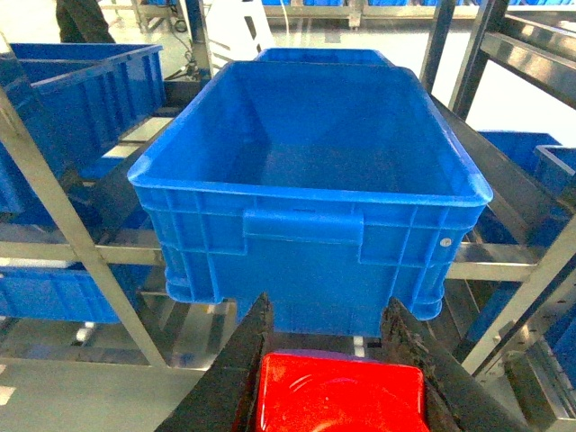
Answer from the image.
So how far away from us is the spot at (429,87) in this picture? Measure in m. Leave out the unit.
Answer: 1.016
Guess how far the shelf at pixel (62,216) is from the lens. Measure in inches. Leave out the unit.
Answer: 18.7
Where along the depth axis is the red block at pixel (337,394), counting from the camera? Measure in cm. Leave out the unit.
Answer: 6.4
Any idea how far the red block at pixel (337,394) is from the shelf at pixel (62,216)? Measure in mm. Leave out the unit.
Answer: 519
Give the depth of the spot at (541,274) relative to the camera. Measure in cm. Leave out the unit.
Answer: 49.0
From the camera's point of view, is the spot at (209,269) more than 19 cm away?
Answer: Yep.
